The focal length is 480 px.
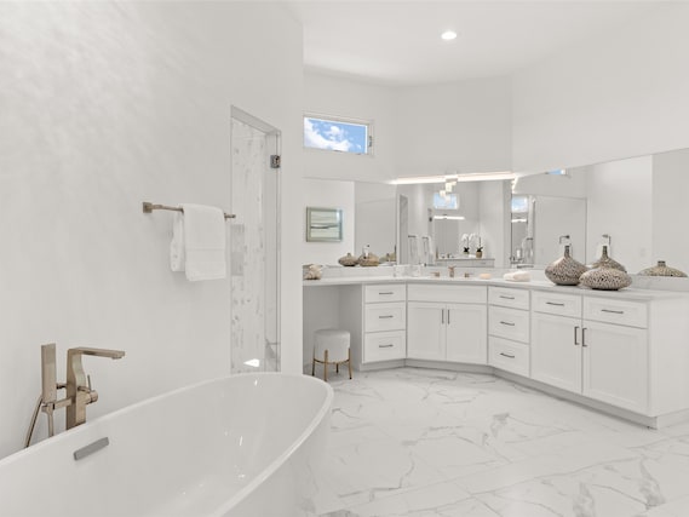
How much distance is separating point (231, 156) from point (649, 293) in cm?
292

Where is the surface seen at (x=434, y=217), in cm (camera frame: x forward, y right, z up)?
(510, 94, 43)

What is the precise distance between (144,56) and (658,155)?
3.49 metres

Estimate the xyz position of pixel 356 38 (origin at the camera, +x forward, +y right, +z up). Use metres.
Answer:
(4.02, 0.10, 1.83)

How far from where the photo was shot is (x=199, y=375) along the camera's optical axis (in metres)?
2.61

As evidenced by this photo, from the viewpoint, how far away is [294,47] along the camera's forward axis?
365 cm

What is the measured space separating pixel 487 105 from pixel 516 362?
2581 millimetres

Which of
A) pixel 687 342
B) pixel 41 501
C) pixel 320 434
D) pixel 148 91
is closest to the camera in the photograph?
pixel 41 501

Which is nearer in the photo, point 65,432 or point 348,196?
point 65,432

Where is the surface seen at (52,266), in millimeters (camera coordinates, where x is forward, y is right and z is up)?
(1698, -1032, -30)

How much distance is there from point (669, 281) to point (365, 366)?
2563 mm

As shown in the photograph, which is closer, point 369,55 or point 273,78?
point 273,78

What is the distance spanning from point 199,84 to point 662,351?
3263 mm

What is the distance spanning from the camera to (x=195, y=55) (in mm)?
2501

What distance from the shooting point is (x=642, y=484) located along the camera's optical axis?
7.78 feet

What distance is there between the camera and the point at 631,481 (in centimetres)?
241

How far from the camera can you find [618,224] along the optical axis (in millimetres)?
3808

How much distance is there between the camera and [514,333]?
413 cm

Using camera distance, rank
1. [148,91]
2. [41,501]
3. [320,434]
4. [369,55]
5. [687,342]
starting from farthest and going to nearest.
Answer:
[369,55] > [687,342] > [148,91] > [320,434] > [41,501]

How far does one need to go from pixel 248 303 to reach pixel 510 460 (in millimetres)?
1853

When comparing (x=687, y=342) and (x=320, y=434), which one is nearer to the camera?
(x=320, y=434)

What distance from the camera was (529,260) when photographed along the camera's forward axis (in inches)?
180

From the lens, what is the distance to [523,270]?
4605 mm
